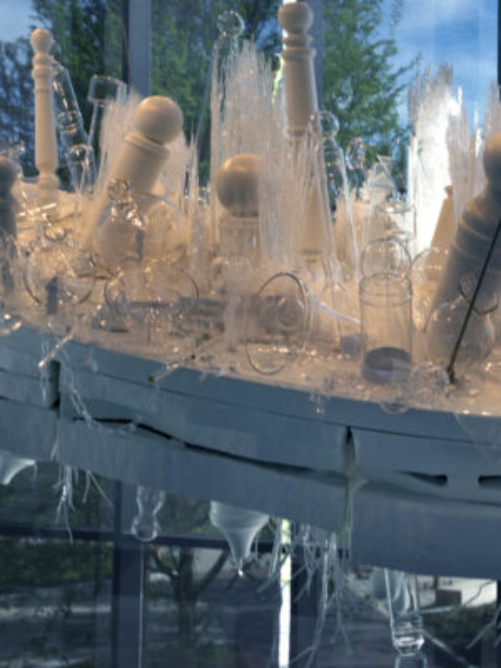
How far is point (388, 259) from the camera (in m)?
1.188
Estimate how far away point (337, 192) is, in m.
1.471
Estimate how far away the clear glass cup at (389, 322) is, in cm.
108.5
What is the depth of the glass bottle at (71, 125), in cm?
196.3
